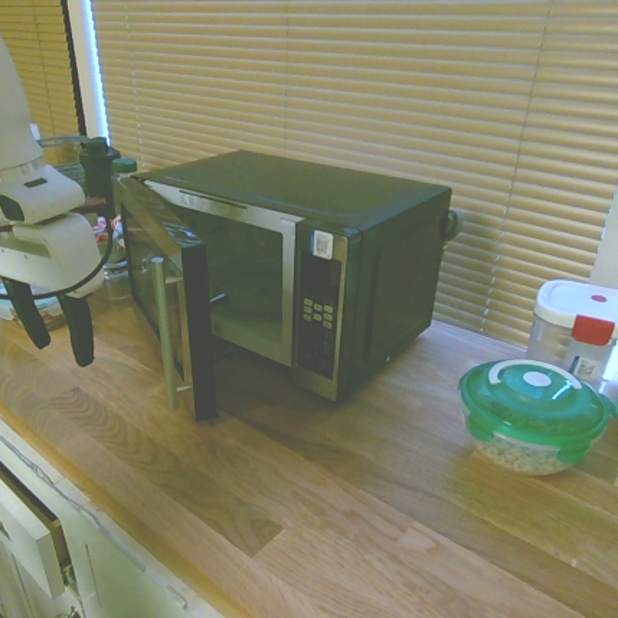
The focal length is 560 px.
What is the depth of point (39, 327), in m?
0.674
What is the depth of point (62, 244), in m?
0.525
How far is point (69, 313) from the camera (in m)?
0.590
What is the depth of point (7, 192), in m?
0.519
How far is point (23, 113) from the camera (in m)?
0.530
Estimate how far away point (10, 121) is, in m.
0.517
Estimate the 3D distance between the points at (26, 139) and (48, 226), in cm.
9.3
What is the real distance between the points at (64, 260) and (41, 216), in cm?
4.3
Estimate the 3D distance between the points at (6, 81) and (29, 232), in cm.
13.4
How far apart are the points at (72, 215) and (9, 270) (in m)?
0.124
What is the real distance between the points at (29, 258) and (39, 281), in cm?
2.5
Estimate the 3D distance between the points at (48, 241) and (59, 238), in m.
0.011
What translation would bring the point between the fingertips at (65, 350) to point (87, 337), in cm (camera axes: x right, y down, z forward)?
3.9, -1.5, -4.2
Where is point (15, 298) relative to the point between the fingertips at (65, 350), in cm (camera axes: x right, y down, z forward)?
-5.5, -6.0, -1.0
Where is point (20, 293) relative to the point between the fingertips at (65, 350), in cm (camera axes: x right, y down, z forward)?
-4.5, -6.6, -1.6
